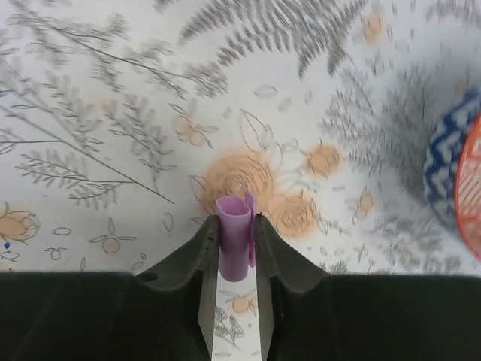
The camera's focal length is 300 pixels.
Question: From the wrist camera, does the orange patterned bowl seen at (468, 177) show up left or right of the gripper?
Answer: I'd say right.

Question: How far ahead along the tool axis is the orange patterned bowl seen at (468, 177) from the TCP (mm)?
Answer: About 50 mm.

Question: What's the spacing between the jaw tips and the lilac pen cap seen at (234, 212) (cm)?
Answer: It measures 0.7 cm.

